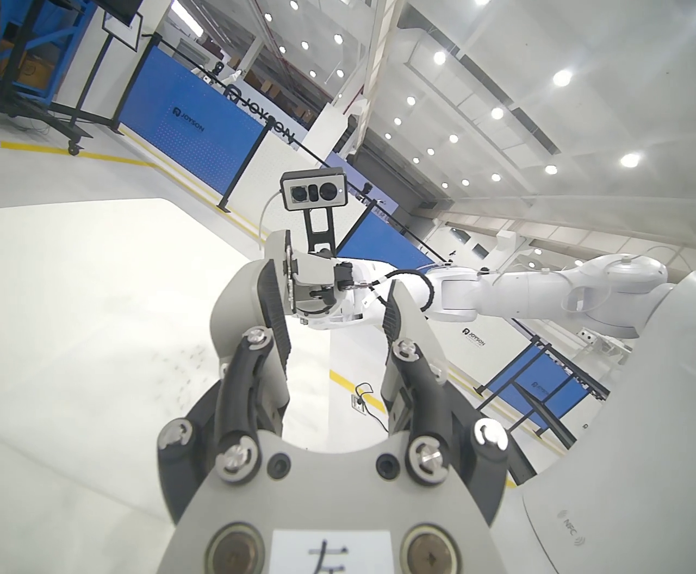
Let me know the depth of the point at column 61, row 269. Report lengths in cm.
The depth is 32 cm.
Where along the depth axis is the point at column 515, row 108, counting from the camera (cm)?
360 cm from the camera.
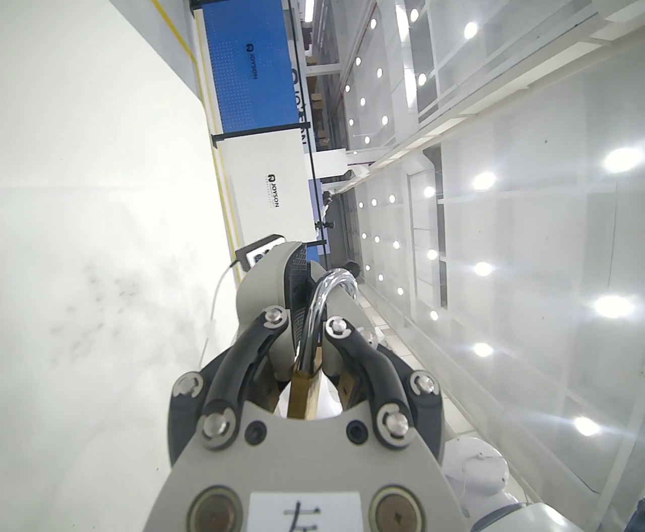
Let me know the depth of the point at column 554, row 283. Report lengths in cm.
The depth is 325 cm.
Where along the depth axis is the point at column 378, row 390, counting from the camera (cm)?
7 cm from the camera.
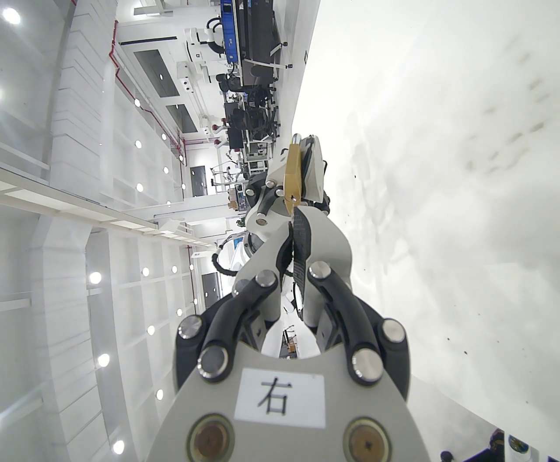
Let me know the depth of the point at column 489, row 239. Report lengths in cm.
The depth is 15 cm.
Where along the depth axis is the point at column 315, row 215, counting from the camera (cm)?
11 cm from the camera.
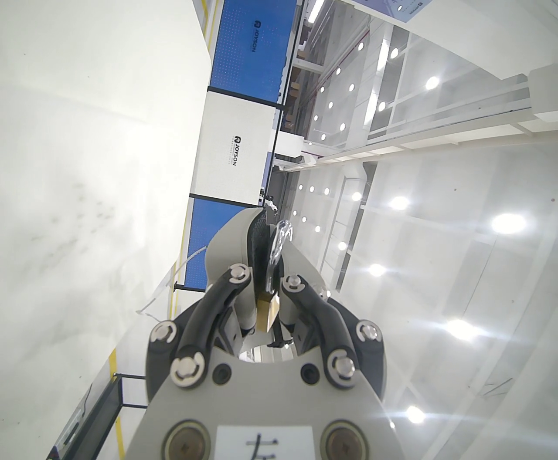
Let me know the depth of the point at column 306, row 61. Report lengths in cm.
The depth is 577 cm.
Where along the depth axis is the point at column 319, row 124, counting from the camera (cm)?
629 cm from the camera.
